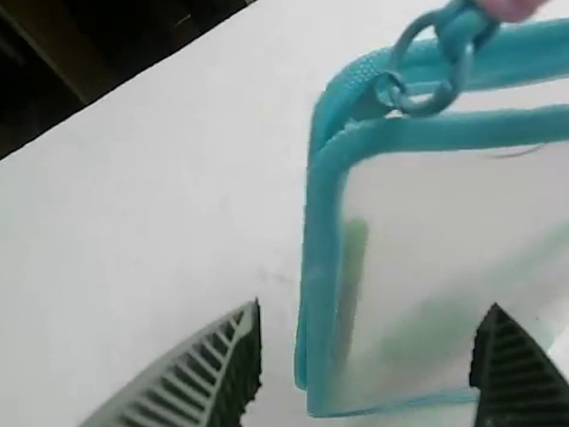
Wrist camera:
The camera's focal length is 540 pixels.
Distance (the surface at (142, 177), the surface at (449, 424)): 28.8 cm.
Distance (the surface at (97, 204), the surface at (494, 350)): 38.6 cm.
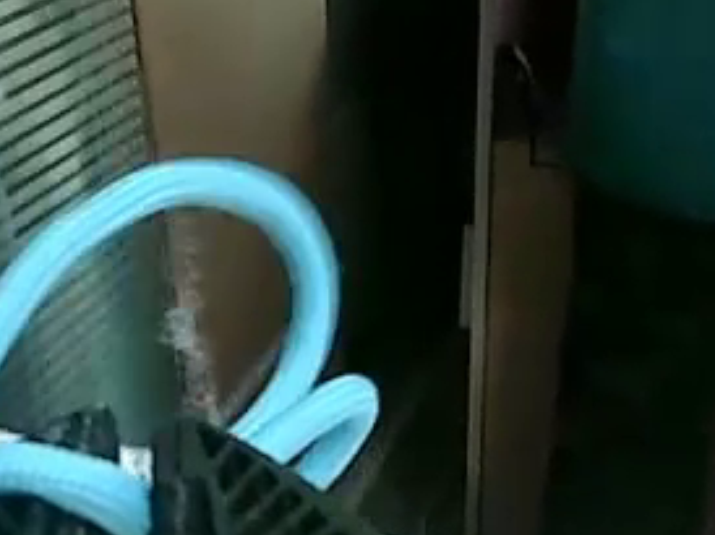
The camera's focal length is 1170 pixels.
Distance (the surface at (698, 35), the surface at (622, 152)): 11.6 cm.
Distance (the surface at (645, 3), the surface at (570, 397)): 40.7 cm.
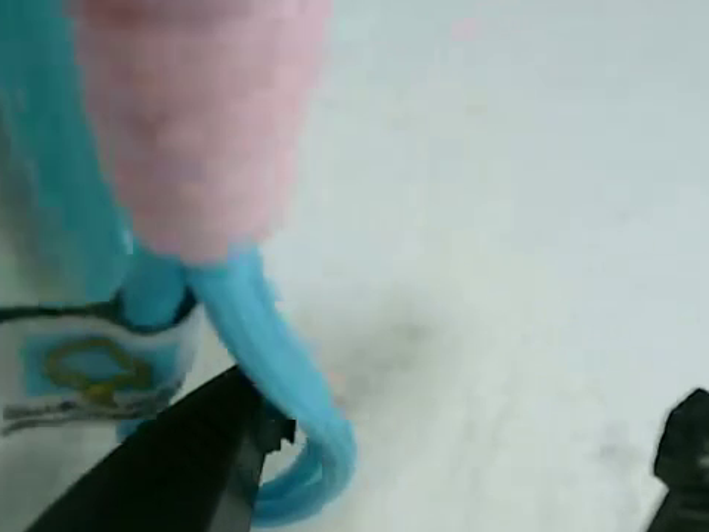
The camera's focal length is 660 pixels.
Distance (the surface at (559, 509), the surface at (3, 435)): 13.7 cm.
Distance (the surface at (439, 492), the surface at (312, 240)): 7.6 cm.
